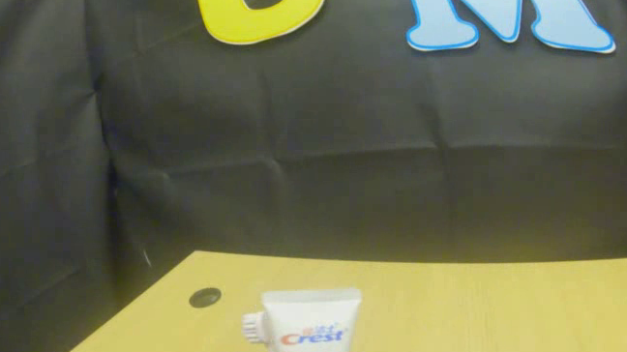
The range from the camera to the tabletop at column 521, row 335 is 27.3 cm.
The range from the camera to the surface at column 447, row 72 is 45.4 cm.
The range from the camera to the surface at column 410, row 321 is 34.7 cm.
